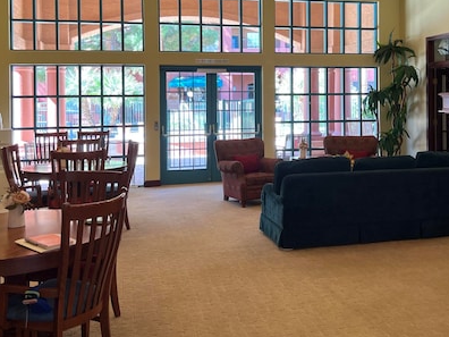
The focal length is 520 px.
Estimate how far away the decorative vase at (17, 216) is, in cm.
328.9
